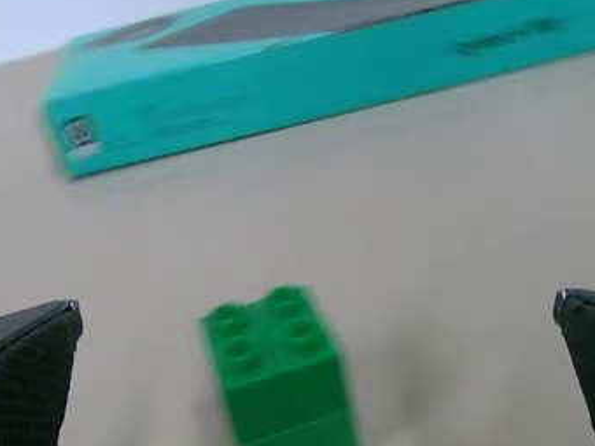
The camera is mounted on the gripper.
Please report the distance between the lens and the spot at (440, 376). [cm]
~17.9 cm

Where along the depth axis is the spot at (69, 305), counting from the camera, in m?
~0.096 m

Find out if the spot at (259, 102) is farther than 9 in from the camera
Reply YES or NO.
YES

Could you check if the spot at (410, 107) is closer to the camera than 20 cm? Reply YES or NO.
NO

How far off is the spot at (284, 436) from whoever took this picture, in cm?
~15.0 cm

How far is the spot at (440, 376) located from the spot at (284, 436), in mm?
~50 mm

